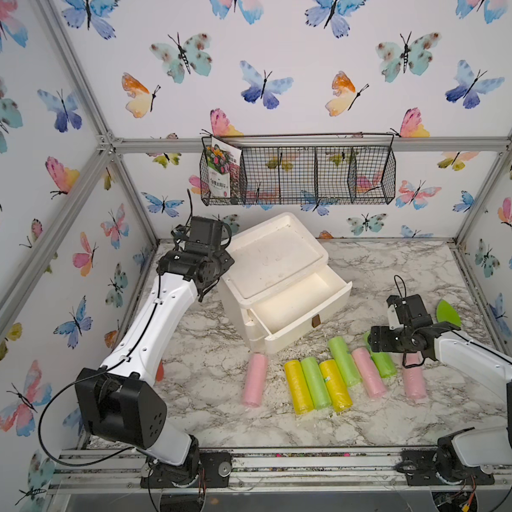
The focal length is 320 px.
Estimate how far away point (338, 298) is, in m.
0.797
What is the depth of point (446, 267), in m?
1.153
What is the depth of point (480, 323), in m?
1.009
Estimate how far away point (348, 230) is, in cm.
125.2
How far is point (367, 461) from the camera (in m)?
0.771
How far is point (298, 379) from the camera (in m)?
0.857
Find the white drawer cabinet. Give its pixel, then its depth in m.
(280, 278), 0.812 m
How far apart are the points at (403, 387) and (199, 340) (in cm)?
60.3
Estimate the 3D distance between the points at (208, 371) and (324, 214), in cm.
67.0
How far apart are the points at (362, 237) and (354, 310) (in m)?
0.363
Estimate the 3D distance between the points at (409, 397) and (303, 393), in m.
0.280
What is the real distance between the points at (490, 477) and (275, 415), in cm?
51.6
